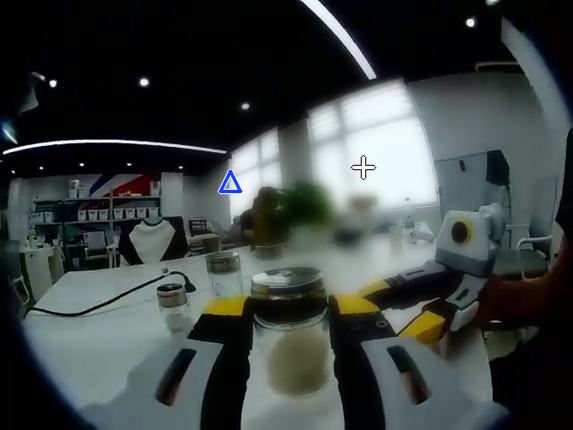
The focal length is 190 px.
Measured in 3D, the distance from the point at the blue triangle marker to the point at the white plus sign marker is 3.1 m.
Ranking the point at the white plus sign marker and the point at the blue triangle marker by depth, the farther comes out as the point at the blue triangle marker.
